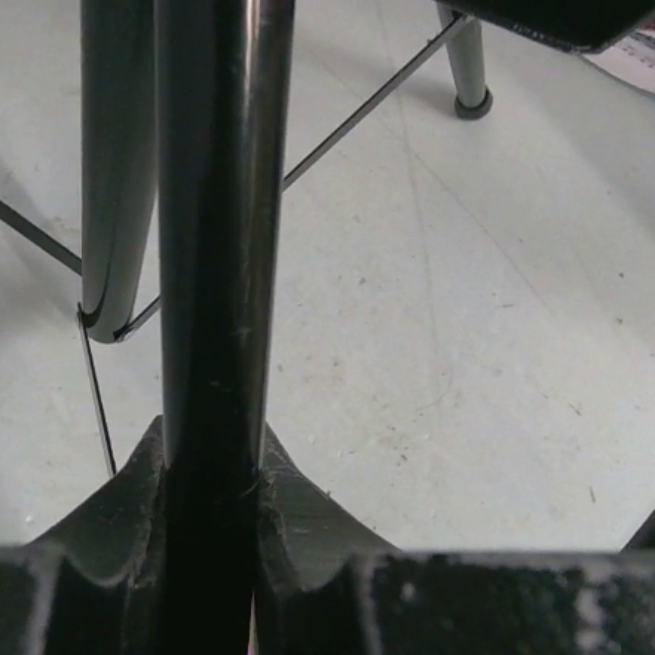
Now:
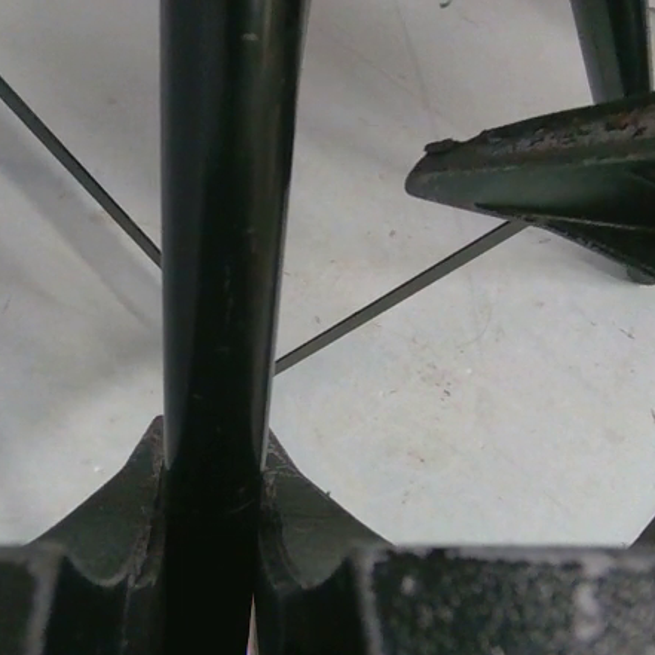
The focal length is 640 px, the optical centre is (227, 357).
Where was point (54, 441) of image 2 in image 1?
out of view
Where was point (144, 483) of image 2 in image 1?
on the gripper
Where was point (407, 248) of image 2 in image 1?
[376, 299]
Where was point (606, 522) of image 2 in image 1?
hidden
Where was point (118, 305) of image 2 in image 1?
[64, 330]
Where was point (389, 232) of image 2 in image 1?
[360, 279]
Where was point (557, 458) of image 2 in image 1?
[502, 532]
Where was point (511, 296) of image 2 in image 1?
[472, 360]
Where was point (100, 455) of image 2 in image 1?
[32, 503]
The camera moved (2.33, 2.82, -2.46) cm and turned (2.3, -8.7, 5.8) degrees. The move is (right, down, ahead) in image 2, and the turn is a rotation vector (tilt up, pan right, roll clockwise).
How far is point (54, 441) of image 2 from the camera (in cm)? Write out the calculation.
Match in image 1: out of view, so can't triangulate
Depth by eye ≈ 26.9 cm
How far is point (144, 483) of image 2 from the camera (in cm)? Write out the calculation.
Match in image 1: it moves with the camera, so can't triangulate
Depth by eye ≈ 10.1 cm
